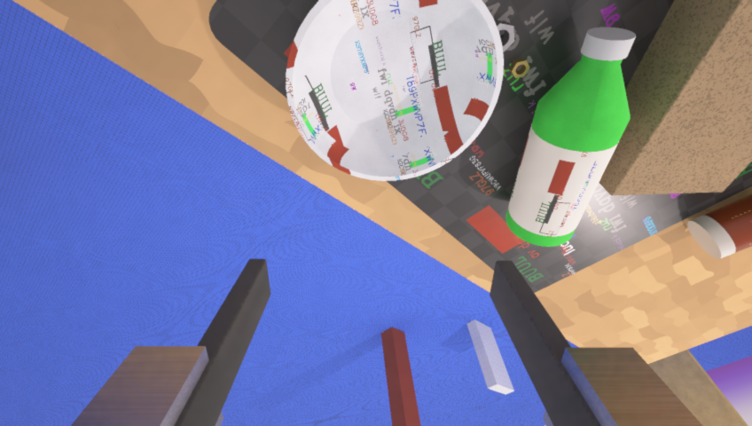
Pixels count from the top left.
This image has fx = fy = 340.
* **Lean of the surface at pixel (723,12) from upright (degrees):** 0
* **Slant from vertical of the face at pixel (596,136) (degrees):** 81
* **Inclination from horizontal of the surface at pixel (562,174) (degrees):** 31
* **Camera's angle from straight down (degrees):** 43
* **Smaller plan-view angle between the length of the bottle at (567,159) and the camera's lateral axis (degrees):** 87
